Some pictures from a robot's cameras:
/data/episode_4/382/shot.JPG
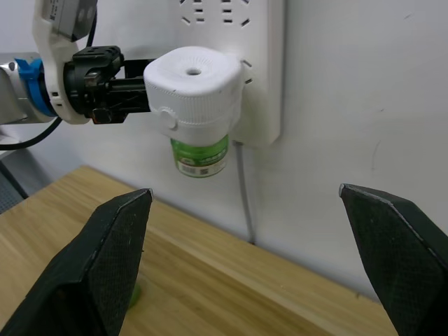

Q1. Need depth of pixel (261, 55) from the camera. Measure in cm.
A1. 19.0 centimetres

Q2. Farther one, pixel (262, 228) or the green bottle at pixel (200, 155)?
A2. pixel (262, 228)

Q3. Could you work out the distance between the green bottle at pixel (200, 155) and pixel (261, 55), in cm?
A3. 8.2 centimetres

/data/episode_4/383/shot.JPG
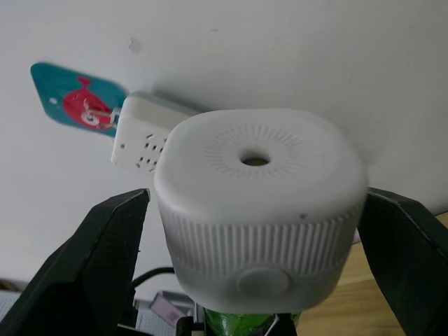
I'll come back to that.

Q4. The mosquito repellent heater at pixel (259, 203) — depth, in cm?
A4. 6.3 centimetres

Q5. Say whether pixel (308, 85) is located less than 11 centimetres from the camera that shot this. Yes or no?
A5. no

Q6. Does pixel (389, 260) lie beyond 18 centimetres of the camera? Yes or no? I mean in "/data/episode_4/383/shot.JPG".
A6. no

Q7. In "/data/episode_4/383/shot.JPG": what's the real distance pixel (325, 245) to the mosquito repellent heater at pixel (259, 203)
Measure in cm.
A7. 2.1 centimetres

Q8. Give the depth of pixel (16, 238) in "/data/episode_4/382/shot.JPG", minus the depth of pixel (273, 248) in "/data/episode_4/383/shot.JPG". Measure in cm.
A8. 34.8 centimetres

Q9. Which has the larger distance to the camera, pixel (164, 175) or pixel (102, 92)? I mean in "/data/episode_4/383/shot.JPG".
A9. pixel (102, 92)

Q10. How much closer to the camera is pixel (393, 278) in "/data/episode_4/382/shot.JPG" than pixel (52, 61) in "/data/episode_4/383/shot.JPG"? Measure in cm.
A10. 13.6 centimetres

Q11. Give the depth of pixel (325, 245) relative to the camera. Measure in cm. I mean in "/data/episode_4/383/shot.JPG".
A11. 6.8 centimetres

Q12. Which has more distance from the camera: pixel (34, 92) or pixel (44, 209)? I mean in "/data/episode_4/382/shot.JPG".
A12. pixel (44, 209)

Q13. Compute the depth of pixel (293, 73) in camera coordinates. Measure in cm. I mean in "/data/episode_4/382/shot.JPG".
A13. 21.5 centimetres

